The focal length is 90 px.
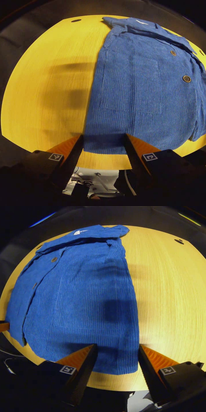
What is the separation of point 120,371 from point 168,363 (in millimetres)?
80

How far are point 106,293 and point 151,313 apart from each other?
0.086 meters

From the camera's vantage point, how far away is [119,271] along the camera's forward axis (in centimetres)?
16.0

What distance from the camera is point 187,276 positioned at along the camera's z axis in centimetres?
14.7

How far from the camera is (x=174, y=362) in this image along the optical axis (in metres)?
0.064

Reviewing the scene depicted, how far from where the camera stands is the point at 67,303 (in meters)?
0.158

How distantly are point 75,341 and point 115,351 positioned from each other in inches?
2.67

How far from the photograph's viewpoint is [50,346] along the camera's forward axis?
13.9cm

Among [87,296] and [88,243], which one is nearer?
[87,296]

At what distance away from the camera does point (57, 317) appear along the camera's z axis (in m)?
0.152

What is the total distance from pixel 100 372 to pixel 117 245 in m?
0.327

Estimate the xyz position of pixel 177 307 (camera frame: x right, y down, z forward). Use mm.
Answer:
(142, -5, 134)

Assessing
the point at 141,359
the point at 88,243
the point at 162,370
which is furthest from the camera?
the point at 88,243

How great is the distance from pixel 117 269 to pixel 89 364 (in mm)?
185

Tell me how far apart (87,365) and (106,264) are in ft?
0.647

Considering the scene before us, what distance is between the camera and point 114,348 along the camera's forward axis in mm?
128

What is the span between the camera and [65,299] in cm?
16.0

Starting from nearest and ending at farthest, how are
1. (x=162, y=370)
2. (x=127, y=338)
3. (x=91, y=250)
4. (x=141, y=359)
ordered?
(x=162, y=370)
(x=141, y=359)
(x=127, y=338)
(x=91, y=250)

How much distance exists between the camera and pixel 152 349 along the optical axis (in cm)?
12.4

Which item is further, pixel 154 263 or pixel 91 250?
pixel 91 250

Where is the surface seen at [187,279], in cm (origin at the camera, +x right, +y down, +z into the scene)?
(20.5, -8.8, 14.5)

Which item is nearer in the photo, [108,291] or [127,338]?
[127,338]

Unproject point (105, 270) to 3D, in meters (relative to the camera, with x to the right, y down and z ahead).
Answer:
(0.004, -0.084, 0.165)
